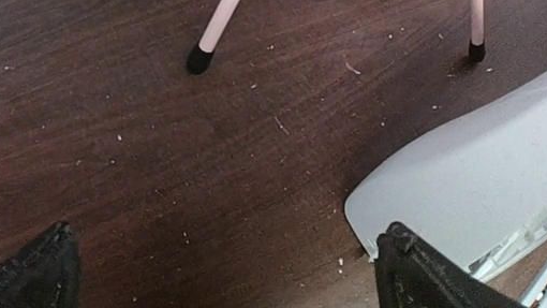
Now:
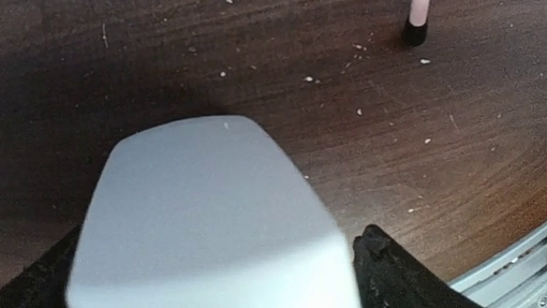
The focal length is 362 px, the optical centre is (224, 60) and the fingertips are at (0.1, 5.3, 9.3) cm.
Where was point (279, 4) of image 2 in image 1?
[390, 65]
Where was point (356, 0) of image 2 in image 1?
[432, 46]
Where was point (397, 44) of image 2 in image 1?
[469, 65]
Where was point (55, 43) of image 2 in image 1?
[237, 144]
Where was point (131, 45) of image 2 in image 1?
[307, 126]
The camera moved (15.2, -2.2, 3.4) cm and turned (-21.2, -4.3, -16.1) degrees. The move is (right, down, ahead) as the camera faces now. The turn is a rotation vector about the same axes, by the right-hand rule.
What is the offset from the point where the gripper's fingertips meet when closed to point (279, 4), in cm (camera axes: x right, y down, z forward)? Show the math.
In image 1: (390, 65)
Lens distortion: too large to triangulate
Depth by eye ≈ 26.8 cm
Right of the camera = (x - centre x) × depth / focal length = (279 - 224) × 26.8 / 362 = 4.1 cm
Down from the camera = (y - centre y) × depth / focal length = (4 - 60) × 26.8 / 362 = -4.1 cm
Offset = (right, down, depth) - fingertips = (4.1, -4.1, 26.8) - (0.1, 5.3, 9.3) = (4.0, -9.4, 17.5) cm
Between the fingers? no
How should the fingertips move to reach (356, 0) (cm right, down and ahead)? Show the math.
In image 1: (432, 46)
Lens distortion: too large to triangulate
Depth by eye ≈ 27.6 cm
Right of the camera ≈ 10.6 cm
Down from the camera ≈ -4.9 cm
Offset = (right, down, depth) - fingertips = (10.6, -4.9, 27.6) - (0.1, 5.3, 9.3) = (10.5, -10.2, 18.3) cm
Between the fingers? no
